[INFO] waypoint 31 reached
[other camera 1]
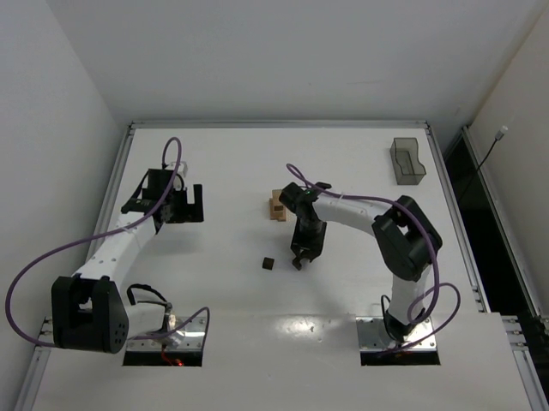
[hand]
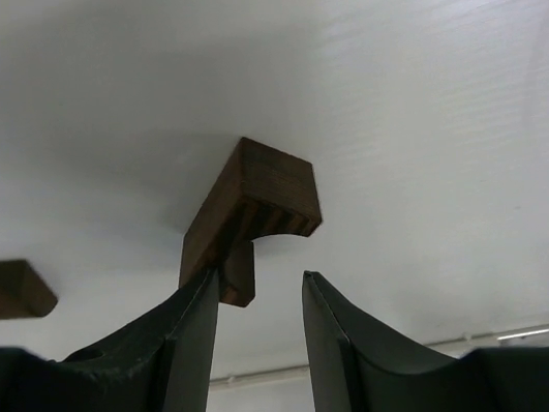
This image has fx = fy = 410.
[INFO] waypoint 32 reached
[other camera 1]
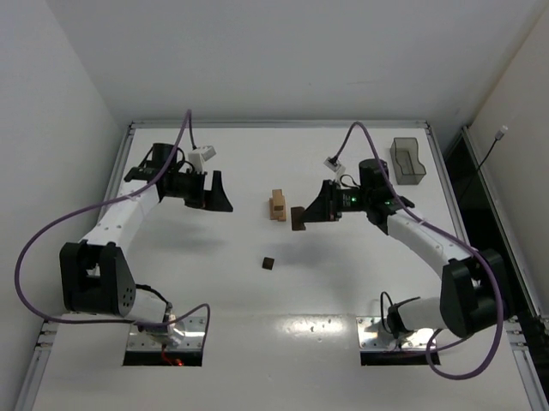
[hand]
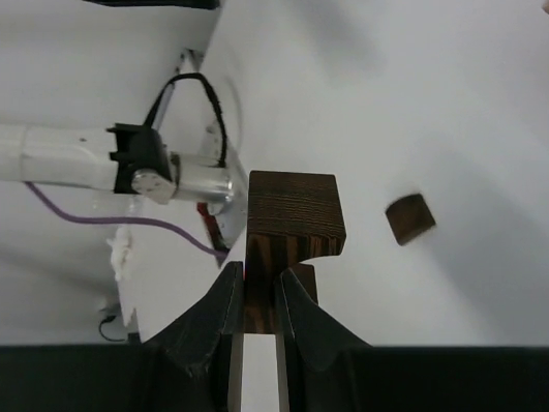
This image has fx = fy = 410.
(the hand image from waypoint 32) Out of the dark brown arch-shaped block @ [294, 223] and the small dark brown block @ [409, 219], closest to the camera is the dark brown arch-shaped block.
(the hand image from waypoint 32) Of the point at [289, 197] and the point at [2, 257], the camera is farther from the point at [2, 257].
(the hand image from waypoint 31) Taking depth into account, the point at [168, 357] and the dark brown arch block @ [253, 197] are 6.4cm apart.
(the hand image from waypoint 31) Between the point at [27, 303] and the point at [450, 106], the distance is 19.4cm.
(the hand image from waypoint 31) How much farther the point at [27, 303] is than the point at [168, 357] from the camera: 11.0cm.
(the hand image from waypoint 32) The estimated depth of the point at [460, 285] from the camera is 28.9cm.
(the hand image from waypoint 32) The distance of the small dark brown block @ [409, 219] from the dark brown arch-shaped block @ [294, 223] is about 21.4cm.
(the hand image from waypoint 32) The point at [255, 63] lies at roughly 56.0cm from the camera.
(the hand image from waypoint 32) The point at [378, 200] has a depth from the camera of 35.8cm.
